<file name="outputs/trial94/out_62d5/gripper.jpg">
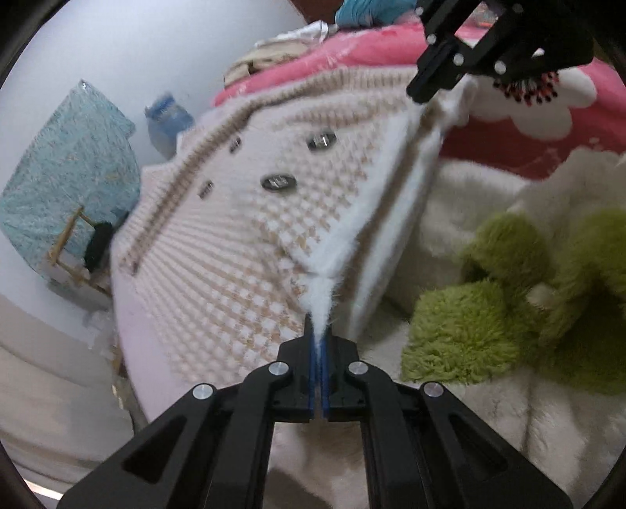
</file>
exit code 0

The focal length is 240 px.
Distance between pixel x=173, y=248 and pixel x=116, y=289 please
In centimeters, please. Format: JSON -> {"answer_cm": 23.0}
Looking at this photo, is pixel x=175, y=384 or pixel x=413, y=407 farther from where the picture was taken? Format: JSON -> {"answer": "pixel x=175, y=384"}
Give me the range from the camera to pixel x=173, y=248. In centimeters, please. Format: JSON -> {"answer_cm": 24.7}
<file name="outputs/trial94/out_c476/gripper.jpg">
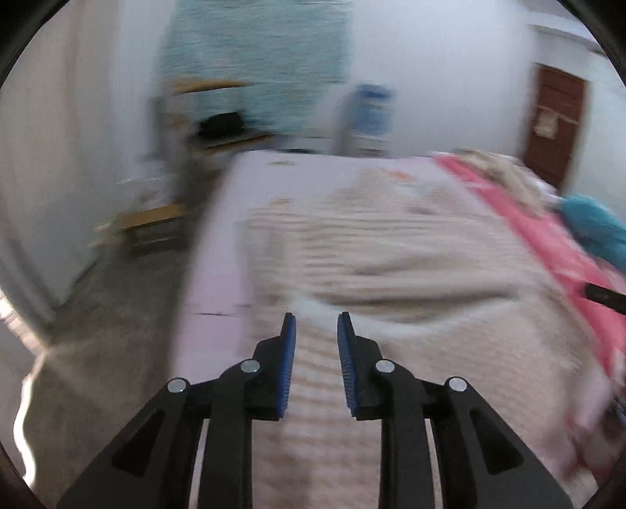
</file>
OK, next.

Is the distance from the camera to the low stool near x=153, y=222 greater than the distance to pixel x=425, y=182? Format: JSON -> {"answer": true}
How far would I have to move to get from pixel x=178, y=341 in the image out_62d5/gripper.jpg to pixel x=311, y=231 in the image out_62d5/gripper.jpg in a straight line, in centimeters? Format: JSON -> {"answer_cm": 14.4}
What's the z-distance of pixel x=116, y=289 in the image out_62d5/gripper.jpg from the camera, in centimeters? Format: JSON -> {"answer_cm": 33.2}
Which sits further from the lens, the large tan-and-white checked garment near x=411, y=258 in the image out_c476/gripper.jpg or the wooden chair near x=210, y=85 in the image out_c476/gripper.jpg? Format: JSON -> {"answer": "wooden chair"}
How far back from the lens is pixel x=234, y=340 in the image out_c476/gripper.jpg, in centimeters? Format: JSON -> {"answer_cm": 18.8}
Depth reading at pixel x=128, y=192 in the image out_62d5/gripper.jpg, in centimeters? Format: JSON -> {"answer_cm": 130.0}
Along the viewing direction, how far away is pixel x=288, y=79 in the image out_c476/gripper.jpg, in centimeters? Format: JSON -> {"answer_cm": 128.9}
